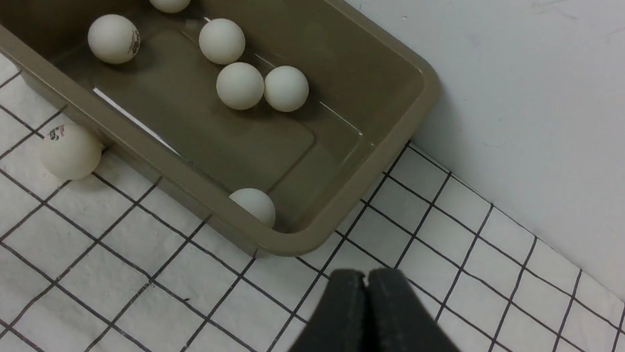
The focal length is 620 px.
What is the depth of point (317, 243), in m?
0.385
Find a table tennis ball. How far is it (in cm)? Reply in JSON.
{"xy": [113, 36], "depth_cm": 50.5}
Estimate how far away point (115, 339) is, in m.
0.404
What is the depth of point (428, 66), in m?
0.511
